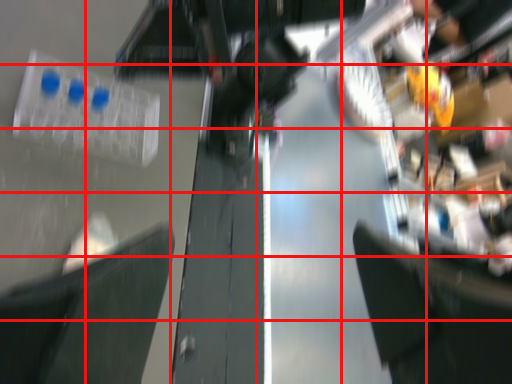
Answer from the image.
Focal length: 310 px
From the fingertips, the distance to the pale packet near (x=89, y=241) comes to 21 centimetres.
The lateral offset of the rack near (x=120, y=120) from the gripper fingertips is 17 centimetres left.
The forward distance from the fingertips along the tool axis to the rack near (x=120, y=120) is 23 centimetres.
